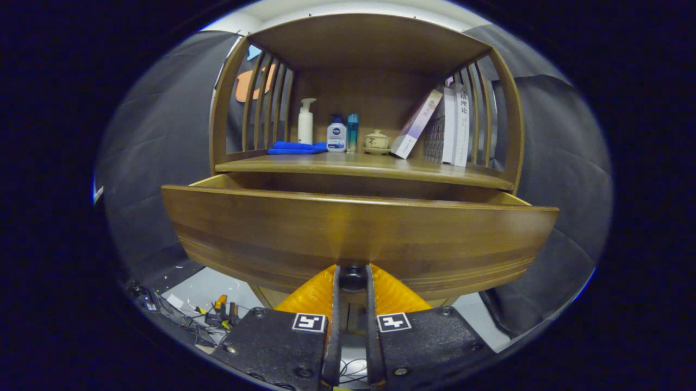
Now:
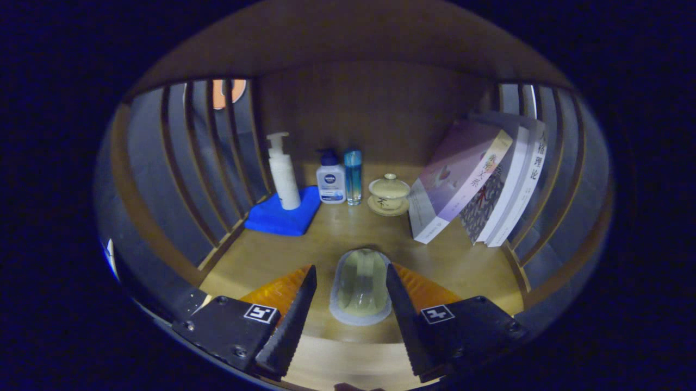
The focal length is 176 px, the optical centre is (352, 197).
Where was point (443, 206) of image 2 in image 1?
[409, 129]
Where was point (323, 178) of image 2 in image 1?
[331, 131]
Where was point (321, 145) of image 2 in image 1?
[332, 112]
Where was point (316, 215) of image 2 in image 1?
[322, 153]
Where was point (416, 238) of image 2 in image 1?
[396, 153]
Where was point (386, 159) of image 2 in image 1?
[374, 124]
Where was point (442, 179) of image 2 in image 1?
[409, 124]
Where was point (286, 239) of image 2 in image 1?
[302, 154]
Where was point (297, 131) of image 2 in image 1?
[318, 104]
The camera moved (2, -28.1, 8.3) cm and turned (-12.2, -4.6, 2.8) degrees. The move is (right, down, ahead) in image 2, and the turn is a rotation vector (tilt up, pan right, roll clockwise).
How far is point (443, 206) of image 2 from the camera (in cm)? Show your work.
Same point in image 1: (409, 129)
Lens distortion: too large to triangulate
Depth by eye ≈ 22.8 cm
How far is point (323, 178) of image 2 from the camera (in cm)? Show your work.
Same point in image 1: (331, 131)
Lens distortion: too large to triangulate
Depth by eye ≈ 34.8 cm
